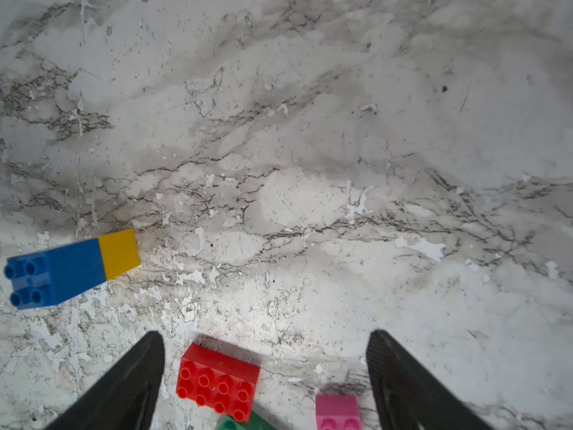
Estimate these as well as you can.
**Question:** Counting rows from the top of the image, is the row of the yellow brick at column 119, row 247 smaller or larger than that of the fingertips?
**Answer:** Smaller

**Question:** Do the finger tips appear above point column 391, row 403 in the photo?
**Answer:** Yes

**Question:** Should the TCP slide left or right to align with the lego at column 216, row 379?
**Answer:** Left

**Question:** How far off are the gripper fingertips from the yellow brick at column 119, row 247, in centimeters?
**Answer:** 16.0 cm

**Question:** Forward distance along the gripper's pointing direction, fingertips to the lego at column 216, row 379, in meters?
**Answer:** 0.058 m

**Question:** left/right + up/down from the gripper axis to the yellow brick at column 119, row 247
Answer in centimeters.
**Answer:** 11.6 cm to the left and 3.3 cm down

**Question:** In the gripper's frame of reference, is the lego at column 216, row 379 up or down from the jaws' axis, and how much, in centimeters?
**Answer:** 11.8 cm down

